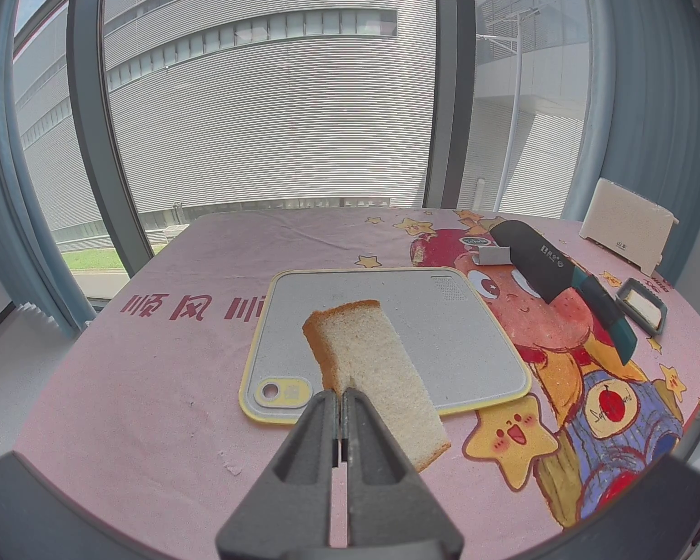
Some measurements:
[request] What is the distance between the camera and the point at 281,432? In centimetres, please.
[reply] The depth is 15.2 cm.
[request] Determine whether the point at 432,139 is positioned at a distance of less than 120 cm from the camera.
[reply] yes
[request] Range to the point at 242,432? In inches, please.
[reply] Depth: 5.8 in.
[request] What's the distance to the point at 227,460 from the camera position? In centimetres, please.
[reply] Maybe 13.0 cm.
